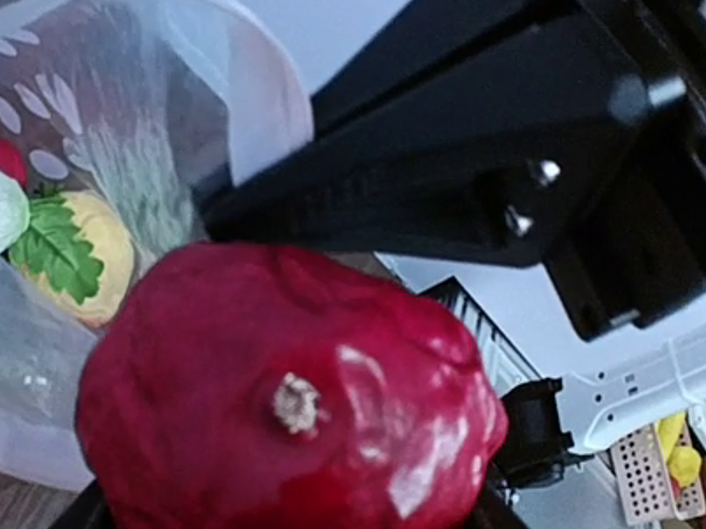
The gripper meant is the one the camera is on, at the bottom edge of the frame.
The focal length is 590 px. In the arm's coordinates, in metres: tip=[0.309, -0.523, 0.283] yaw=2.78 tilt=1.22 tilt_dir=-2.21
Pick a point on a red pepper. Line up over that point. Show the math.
Red pepper: at (292, 419)
Where the gripper would land: (287, 505)
Offset right in the image ≈ -0.024 m
Offset up in the image ≈ 0.002 m
Image right, in the arm's axes = (cos(yaw), sin(yaw)) = (cos(2.78), sin(2.78)) = (-0.935, 0.354)
Image up, in the arm's axes = (-sin(yaw), cos(yaw)) = (-0.354, -0.935)
Move = offset right · image right + offset up · image up = -0.024 · (-0.935, 0.354) + 0.002 · (-0.354, -0.935) = (0.022, -0.010) m
Target = tip + move = (0.309, -0.523) + (0.022, -0.010) = (0.331, -0.533) m
Length of the move = √(0.022² + (-0.010)²) = 0.024 m
Lined up to begin with (within 0.02 m)? 0.024 ≥ 0.02, so no
